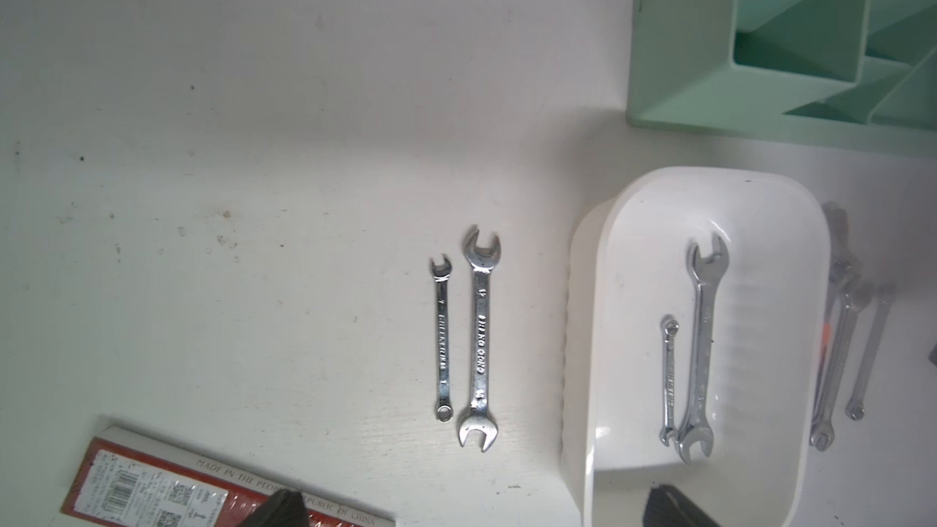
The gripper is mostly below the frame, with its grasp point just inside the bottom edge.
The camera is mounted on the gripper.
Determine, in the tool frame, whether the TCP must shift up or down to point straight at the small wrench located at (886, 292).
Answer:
down
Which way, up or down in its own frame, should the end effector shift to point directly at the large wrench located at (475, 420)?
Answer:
down
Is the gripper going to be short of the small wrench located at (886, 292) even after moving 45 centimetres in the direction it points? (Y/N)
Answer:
N
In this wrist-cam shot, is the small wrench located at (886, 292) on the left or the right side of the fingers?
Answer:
right
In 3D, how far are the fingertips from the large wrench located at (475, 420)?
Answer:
about 7.1 inches
